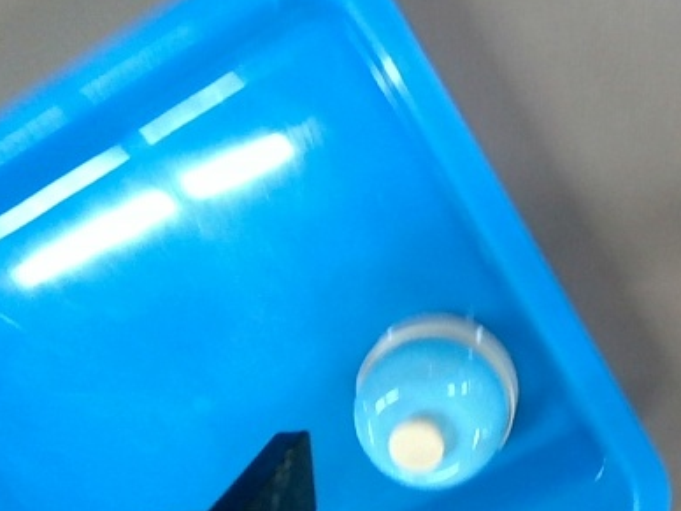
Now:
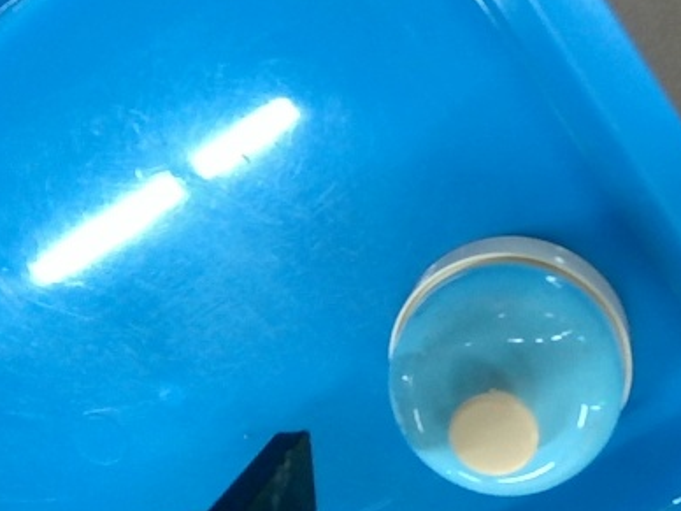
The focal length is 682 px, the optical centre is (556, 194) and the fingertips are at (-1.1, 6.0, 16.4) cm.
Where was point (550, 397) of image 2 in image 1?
[455, 424]
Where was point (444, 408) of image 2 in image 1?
[388, 429]
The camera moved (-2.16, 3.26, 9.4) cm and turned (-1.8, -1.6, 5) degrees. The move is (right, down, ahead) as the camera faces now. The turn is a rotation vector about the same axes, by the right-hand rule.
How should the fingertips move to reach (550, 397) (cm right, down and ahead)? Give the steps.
In image 1: (455, 424)
Lens distortion: small
With the camera's turn undone = (455, 424) rotated by (1.8, 1.6, -5) degrees = (494, 407)
Disparity in x = 494 − 550 = -56 px
Pixels from centre = 494 − 556 = -62 px
Depth = (focal length × move right − pixels from centre × move ahead) ÷ disparity = (682 × (-2.16) − (-62) × 9.4) ÷ (-56) = (-1473.12 − (-582.8)) ÷ (-56) = -890.32 ÷ (-56) = 15.9 cm
Right of the camera = (x − centre x) × depth ÷ focal length = (550 − 556) × 15.9 ÷ 682 = -0.1 cm
Down from the camera = (y − centre y) × depth ÷ focal length = (397 − 194) × 15.9 ÷ 682 = 4.7 cm
From the fingertips = (right, down, depth) − fingertips = (-0.1, 4.7, 15.9) − (-1.1, 6.0, 16.4) = (1.0, -1.3, -0.5) cm
Between the fingers? maybe
